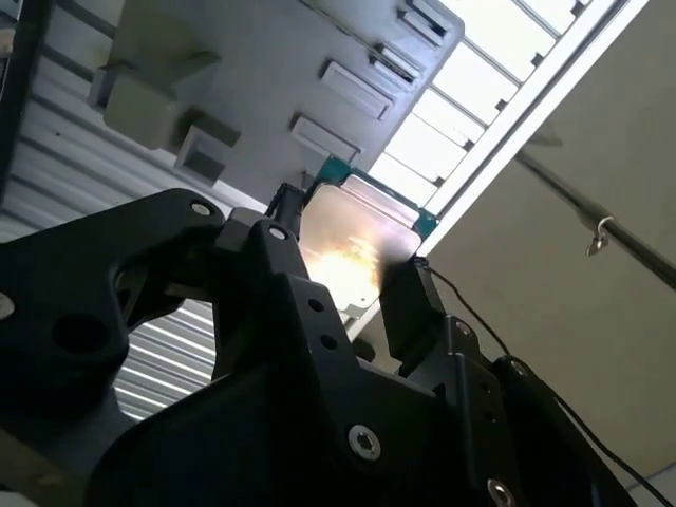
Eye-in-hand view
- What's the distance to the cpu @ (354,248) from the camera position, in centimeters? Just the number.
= 14
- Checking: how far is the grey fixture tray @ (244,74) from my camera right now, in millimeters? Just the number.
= 319
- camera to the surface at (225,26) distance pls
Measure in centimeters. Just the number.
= 30
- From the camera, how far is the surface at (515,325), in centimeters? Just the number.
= 157
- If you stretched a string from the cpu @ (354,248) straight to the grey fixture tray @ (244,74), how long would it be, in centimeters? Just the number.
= 23
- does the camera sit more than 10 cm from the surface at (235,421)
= No
